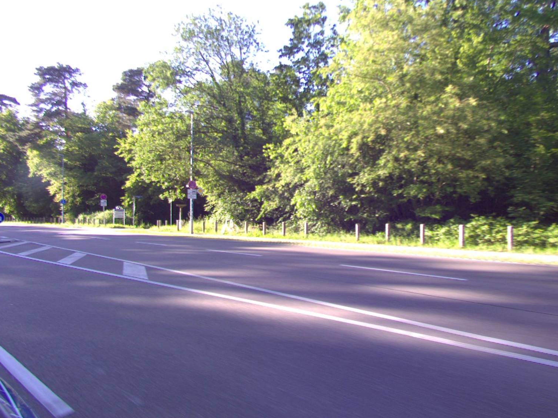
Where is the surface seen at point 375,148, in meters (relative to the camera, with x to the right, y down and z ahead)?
(4.63, -2.80, 17.46)

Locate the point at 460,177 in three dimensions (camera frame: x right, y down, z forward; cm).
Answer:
(709, -121, 1402)

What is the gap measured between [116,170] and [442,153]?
1720 inches

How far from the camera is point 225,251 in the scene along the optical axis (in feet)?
44.8

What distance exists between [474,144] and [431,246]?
4247mm

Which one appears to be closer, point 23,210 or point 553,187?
point 553,187

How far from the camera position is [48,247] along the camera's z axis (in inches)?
716

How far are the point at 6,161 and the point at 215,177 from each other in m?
54.7

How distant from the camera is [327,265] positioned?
376 inches

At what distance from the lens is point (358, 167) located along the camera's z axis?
56.6ft

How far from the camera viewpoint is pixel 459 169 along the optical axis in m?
15.9

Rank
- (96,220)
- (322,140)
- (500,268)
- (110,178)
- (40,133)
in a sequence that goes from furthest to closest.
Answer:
(40,133)
(110,178)
(96,220)
(322,140)
(500,268)

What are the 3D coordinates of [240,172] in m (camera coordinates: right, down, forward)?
(-2.89, -2.71, 28.60)

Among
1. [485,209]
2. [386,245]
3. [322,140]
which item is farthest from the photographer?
[485,209]

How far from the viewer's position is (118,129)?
58.6 meters

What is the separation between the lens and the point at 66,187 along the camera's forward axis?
1880 inches

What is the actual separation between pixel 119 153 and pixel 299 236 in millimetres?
36346

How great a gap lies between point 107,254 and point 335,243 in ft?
33.0

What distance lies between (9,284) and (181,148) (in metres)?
20.2

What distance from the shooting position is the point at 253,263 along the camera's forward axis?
10.3 meters

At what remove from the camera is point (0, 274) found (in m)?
10.0

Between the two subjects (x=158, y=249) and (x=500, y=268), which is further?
(x=158, y=249)

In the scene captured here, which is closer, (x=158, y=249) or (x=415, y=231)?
(x=158, y=249)
